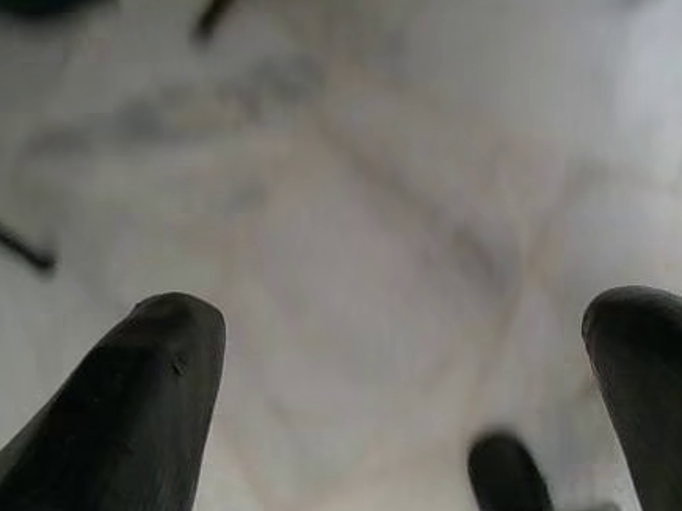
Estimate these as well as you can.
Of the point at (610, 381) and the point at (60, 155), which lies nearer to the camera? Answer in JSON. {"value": "point at (610, 381)"}
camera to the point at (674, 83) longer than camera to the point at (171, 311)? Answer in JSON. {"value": true}
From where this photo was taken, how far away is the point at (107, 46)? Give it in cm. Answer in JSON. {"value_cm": 88.5}
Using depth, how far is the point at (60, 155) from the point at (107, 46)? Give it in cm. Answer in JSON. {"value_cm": 16.0}
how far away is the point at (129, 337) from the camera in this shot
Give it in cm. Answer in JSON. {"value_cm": 8.0}
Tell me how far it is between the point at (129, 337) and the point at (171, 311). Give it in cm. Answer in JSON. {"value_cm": 1.1}
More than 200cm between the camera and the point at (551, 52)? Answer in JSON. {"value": false}
